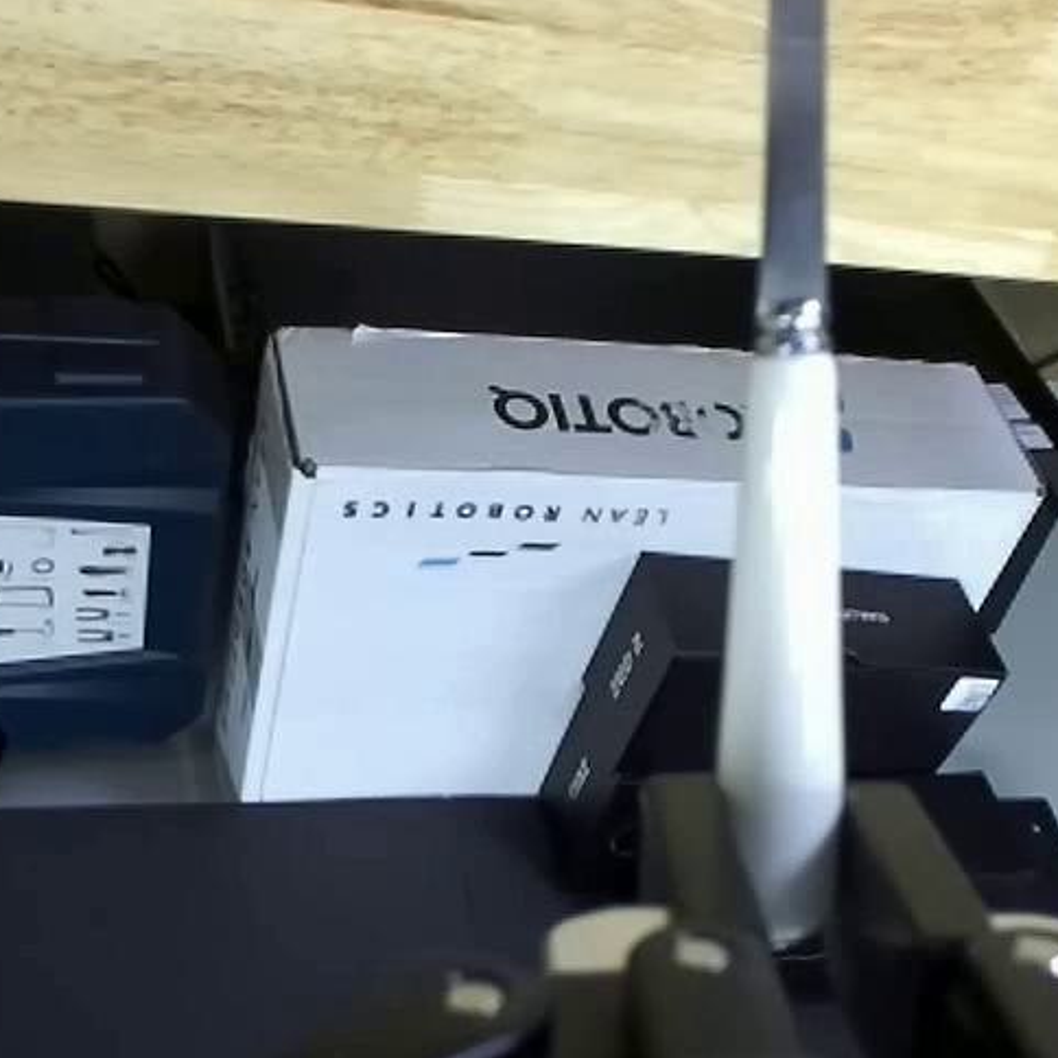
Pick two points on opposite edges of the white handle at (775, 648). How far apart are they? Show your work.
Real span ≈ 1.1 cm
Opposite edges: (726, 648), (840, 648)
Span in the image = 840 - 726 = 114 px
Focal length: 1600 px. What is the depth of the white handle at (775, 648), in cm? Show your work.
Distance = focal length × real span / span in the image = 1600 × 1.1 / 114 = 15.4 cm
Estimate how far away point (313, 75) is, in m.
0.475
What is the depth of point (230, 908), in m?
0.905
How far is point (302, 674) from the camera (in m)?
0.871
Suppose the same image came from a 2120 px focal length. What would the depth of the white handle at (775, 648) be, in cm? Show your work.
Distance = focal length × real span / span in the image = 2120 × 1.1 / 114 = 20.5 cm
